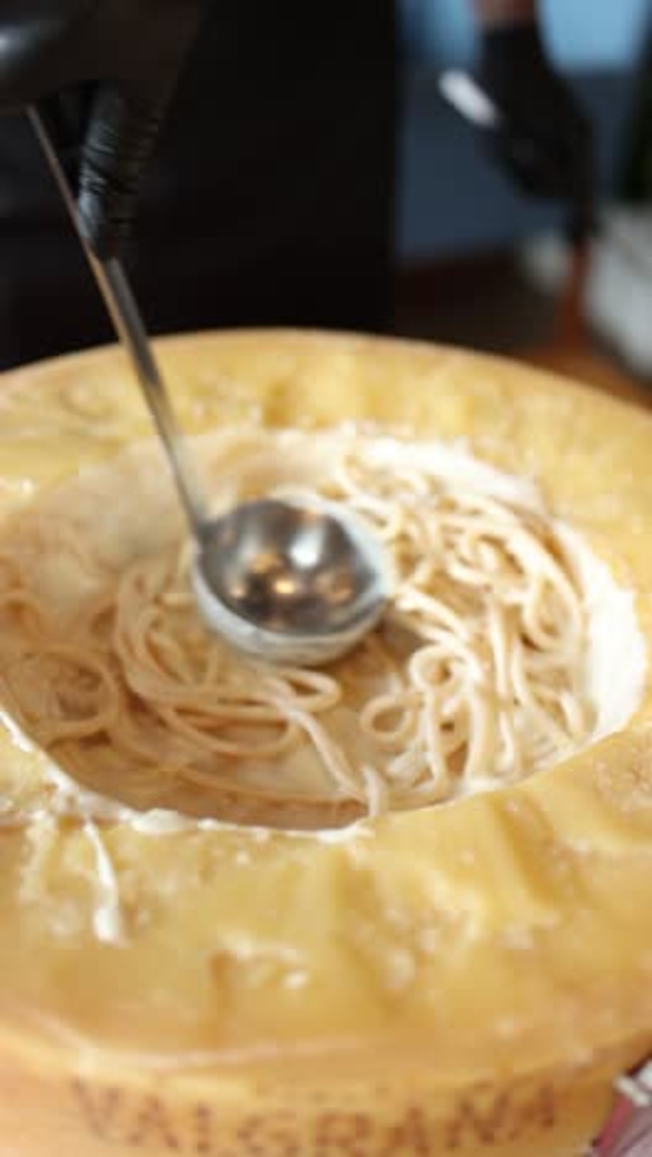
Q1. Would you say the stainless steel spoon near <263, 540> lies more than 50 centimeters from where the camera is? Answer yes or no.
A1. yes

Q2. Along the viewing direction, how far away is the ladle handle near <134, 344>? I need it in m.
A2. about 0.855 meters

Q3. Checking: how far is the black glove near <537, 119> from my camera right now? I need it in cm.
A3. about 118.2 centimeters

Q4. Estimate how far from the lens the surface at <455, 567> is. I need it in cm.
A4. about 90.5 centimeters

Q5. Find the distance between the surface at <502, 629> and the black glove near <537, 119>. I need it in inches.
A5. about 17.7 inches

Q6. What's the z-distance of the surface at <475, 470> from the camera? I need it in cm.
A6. about 92.7 centimeters

